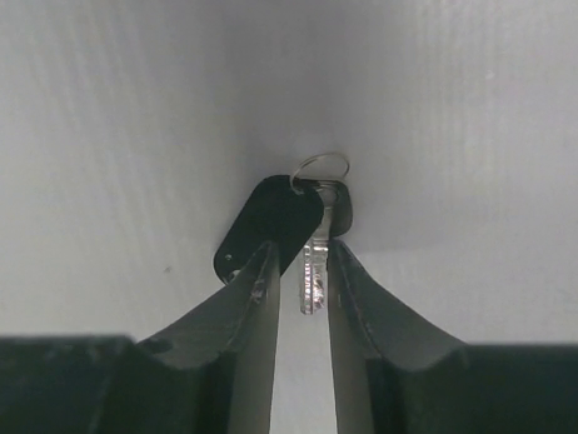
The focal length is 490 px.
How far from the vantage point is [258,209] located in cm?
14.5

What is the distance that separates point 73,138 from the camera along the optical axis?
0.143 metres

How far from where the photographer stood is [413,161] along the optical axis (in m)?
0.135

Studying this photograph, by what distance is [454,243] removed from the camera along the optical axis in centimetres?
14.8

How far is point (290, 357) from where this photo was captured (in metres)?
0.182

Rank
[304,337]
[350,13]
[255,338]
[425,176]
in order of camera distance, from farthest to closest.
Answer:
[304,337]
[425,176]
[350,13]
[255,338]

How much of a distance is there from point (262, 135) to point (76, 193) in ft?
0.205

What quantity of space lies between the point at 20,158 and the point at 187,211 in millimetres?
52

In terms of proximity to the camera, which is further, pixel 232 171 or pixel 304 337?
pixel 304 337

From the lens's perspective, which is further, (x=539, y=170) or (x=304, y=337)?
(x=304, y=337)

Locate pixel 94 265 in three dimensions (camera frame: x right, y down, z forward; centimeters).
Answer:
(-6.6, 1.6, 16.8)

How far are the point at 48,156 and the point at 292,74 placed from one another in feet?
0.256

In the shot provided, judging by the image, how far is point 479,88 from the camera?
0.402 feet

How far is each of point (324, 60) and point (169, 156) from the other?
53 millimetres

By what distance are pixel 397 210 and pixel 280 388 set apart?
3.53 inches

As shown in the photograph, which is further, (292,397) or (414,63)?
(292,397)

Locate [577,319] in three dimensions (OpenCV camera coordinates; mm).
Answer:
(96, 34, 159)

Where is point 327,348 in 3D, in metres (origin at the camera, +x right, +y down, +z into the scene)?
(0.014, 0.047, 0.177)

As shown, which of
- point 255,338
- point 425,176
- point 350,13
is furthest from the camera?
point 425,176

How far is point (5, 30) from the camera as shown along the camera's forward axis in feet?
0.419

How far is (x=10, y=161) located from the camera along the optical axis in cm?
14.9

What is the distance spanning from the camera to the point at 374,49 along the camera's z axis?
4.73 inches

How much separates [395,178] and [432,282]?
0.040m
